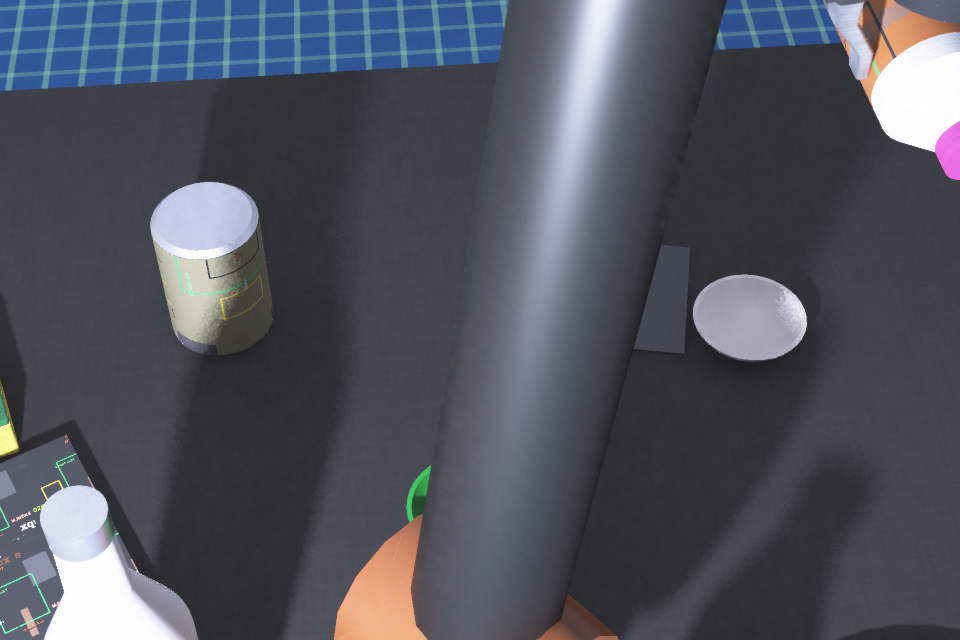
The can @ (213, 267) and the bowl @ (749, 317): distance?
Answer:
39.0 cm.
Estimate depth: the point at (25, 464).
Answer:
109.3 cm.
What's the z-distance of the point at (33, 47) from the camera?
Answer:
253.2 cm.
